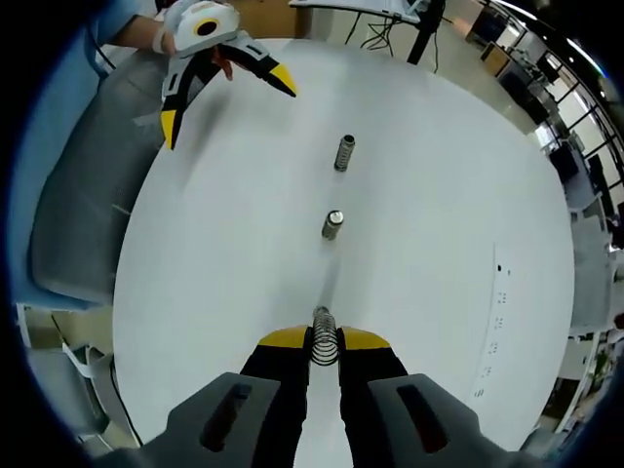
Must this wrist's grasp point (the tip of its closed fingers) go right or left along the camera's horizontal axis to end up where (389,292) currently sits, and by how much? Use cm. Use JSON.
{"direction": "right", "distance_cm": 7.4}

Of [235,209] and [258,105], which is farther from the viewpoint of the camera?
[258,105]

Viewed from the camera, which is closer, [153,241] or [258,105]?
[153,241]

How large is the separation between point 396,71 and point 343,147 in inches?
13.41

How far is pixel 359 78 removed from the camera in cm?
30.3

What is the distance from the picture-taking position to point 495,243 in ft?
0.82

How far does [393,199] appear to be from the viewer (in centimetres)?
24.6

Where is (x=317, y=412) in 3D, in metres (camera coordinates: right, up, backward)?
(-0.003, -0.205, -0.180)

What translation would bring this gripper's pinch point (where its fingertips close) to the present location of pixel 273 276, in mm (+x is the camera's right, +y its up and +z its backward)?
(-54, 22, -88)

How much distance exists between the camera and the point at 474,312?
221 millimetres

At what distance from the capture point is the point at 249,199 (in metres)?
0.23

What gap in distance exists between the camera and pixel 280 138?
0.831 ft

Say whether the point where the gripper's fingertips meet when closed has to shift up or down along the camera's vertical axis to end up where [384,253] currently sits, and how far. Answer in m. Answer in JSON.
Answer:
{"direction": "up", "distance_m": 0.045}

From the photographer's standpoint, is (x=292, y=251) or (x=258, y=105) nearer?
(x=292, y=251)

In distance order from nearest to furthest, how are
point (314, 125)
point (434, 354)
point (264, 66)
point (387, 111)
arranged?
1. point (264, 66)
2. point (434, 354)
3. point (314, 125)
4. point (387, 111)

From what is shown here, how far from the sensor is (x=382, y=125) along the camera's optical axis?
27.6 centimetres

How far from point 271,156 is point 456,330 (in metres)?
0.34

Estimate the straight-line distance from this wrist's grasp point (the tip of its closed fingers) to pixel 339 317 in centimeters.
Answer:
8.8

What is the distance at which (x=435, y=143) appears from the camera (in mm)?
279

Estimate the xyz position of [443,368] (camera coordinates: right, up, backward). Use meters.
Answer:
(0.165, -0.173, -0.201)

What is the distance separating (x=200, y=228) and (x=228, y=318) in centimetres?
11.0

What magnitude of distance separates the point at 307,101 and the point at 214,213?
8.68 inches

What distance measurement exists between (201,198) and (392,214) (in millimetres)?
239

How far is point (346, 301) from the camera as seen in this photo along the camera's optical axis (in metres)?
0.21

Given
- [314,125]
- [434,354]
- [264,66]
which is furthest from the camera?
[314,125]

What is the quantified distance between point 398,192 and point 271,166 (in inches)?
6.48

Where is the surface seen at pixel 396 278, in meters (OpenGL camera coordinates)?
(0.087, -0.045, -0.224)
